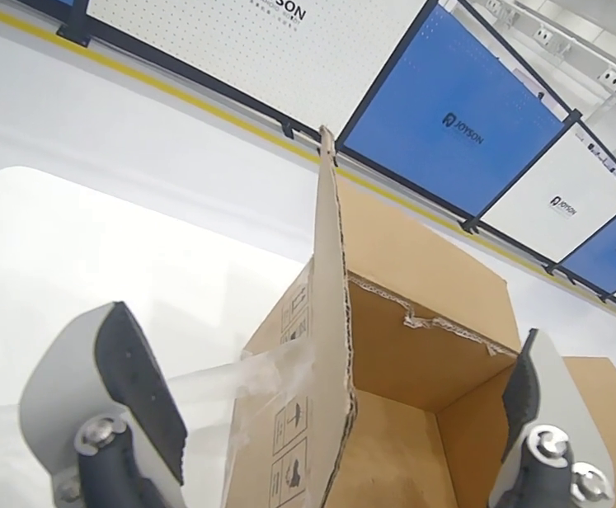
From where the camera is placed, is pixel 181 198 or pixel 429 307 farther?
pixel 181 198

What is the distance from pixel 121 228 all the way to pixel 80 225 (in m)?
0.044

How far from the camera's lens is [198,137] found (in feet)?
6.850

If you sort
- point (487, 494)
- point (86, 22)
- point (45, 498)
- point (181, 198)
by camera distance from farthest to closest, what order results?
point (86, 22) → point (181, 198) → point (487, 494) → point (45, 498)

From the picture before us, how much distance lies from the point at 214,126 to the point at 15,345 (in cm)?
207.8

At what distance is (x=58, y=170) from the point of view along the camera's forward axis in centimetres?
143.9

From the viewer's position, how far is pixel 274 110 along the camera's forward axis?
8.285ft

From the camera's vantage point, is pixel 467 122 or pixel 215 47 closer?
pixel 215 47

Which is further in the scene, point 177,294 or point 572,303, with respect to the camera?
point 572,303

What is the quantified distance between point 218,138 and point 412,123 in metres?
1.277

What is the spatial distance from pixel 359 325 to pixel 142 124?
1823 mm

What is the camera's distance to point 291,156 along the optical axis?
2485 millimetres

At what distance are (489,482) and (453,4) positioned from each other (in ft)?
8.265

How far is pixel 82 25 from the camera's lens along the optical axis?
2105 millimetres

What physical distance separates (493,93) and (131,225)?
2.730 meters

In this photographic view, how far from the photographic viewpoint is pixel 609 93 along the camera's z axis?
602.4cm

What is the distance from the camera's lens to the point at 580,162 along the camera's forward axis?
10.173ft

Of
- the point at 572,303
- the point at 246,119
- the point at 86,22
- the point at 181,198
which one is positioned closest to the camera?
the point at 181,198

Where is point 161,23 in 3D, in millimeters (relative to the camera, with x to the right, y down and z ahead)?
(-737, -1150, 2157)

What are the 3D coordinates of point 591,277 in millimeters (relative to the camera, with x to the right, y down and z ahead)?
(3209, 248, 4229)

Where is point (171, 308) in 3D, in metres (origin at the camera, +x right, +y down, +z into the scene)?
(-0.151, 0.061, 0.443)

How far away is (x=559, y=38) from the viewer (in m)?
6.291

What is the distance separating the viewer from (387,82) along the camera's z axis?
248.0 centimetres
